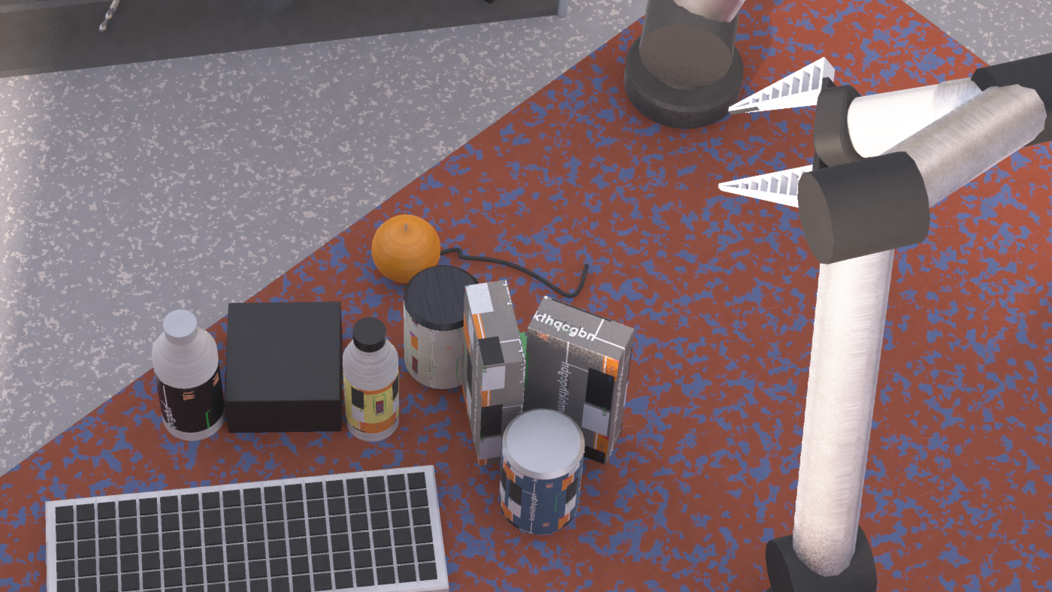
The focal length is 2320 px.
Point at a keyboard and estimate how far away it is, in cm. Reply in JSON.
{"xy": [255, 537], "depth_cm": 210.8}
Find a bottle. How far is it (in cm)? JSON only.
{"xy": [188, 378], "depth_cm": 209.5}
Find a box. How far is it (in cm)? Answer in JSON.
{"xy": [491, 366], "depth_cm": 203.9}
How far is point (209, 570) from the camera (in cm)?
208.7
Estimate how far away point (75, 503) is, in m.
2.12
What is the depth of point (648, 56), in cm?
234.6
